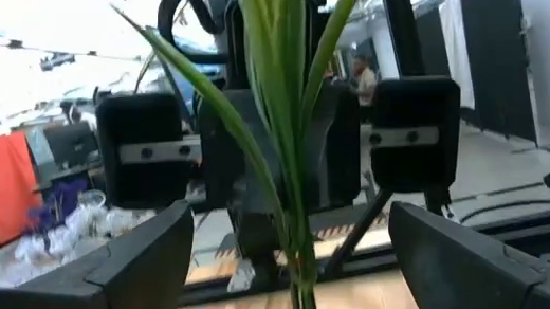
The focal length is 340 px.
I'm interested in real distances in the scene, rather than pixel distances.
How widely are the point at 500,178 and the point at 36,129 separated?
5694 mm

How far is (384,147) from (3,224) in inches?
234.62

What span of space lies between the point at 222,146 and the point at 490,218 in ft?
2.445

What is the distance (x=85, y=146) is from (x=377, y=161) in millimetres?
4315

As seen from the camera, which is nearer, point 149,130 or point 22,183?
point 149,130

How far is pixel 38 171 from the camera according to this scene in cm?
490.8

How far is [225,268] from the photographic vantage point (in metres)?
0.839

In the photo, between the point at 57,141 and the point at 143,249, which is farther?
the point at 57,141

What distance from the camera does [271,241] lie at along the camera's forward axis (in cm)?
68.5

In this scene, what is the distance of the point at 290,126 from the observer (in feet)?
0.359

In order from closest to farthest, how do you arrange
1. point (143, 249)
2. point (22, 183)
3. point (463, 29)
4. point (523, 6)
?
point (143, 249)
point (523, 6)
point (463, 29)
point (22, 183)

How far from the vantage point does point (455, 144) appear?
0.598 ft

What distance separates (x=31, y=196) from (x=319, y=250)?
5.532 metres

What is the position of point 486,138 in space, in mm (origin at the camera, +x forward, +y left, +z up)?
(4061, -2454, 191)

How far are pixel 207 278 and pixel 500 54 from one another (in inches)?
156.19

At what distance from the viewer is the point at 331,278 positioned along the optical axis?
68.7 centimetres

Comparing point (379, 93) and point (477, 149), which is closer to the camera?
point (379, 93)

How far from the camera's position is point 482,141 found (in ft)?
13.023

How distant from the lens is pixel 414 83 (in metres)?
0.177

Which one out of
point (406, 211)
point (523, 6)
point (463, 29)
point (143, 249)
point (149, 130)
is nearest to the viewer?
point (143, 249)

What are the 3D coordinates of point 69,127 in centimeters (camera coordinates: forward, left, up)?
(376.5, 232.3, 30.5)

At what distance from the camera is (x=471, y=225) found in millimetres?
713

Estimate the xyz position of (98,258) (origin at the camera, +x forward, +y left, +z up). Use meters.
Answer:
(0.068, 0.036, -0.021)
